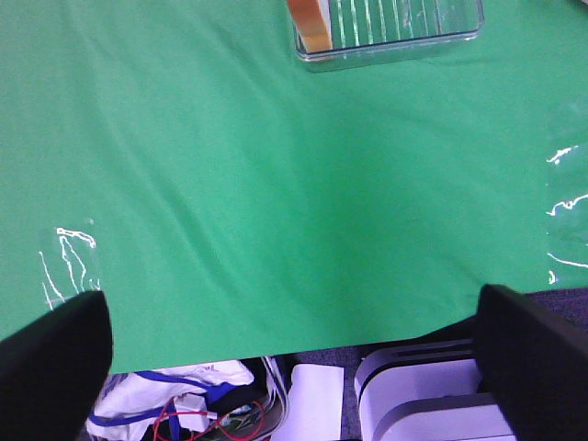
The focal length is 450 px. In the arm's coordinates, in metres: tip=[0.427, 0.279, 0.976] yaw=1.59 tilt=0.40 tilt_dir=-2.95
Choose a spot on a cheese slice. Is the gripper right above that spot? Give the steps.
Cheese slice: pixel (310, 16)
Where the gripper would land: (307, 250)
Offset right in the image ≈ 0.001 m
Offset up in the image ≈ 0.160 m
Image right, in the arm's axes = (cos(yaw), sin(yaw)) = (cos(1.59), sin(1.59)) = (-0.019, 1.000)
Image up, in the arm's axes = (-sin(yaw), cos(yaw)) = (-1.000, -0.019)
Move = offset right × image right + offset up × image up = 0.001 × (-0.019, 1.000) + 0.160 × (-1.000, -0.019) = (-0.160, -0.002) m
Goal = tip + move = (0.427, 0.279) + (-0.160, -0.002) = (0.267, 0.277) m
Length of the move = √((-0.160)² + (-0.002)²) = 0.160 m
Lined up (within 0.02 m)? 0.160 ≥ 0.02, so no
